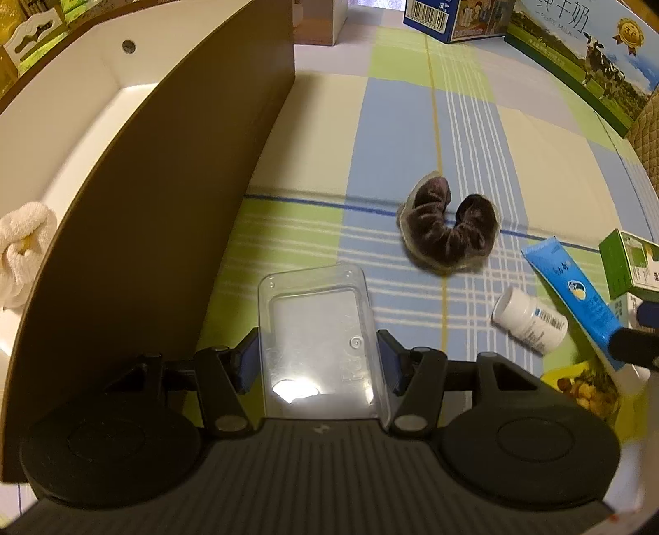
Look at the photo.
Of the point at (188,89) and the point at (235,157), the lower depth value goes to the point at (188,89).
Relative to the camera, the point at (319,80) sits at a depth of 0.273 meters.
The range from the camera to the point at (118,47) is 0.228 meters.
From the look of it, the point at (305,285) is 0.136 meters from the camera.
From the look of it, the point at (389,98) is 0.259 meters from the camera.
In camera coordinates, the point at (338,87) has a depth of 0.267 meters.
The point at (305,285) and the point at (188,89) sit about 0.101 meters from each other.
